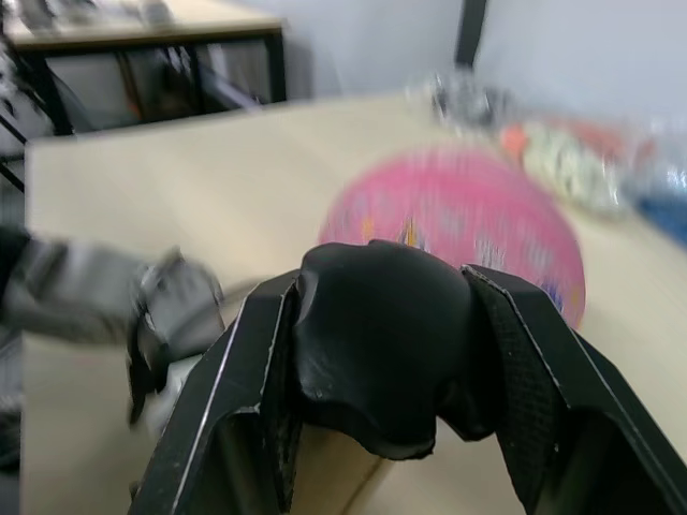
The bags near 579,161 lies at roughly 0.536 m from the camera.
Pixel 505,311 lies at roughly 0.073 m from the camera.
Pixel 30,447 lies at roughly 0.281 m from the camera.
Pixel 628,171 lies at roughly 0.525 m from the camera.
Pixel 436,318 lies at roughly 0.074 m from the camera.
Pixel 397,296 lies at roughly 0.075 m from the camera.
